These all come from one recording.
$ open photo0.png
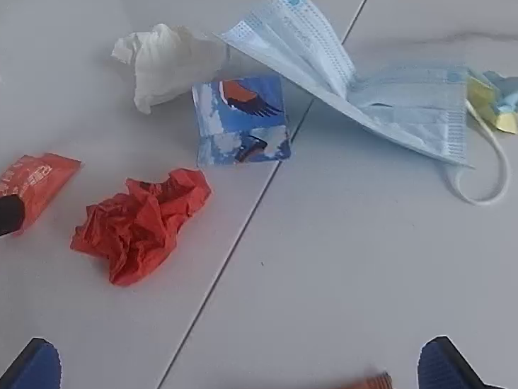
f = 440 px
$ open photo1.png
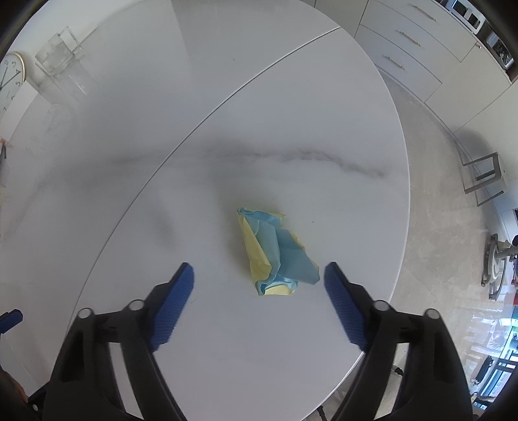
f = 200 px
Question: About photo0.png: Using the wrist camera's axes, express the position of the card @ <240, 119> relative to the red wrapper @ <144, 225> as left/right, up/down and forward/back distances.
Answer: 48 millimetres right, 59 millimetres up and 23 millimetres forward

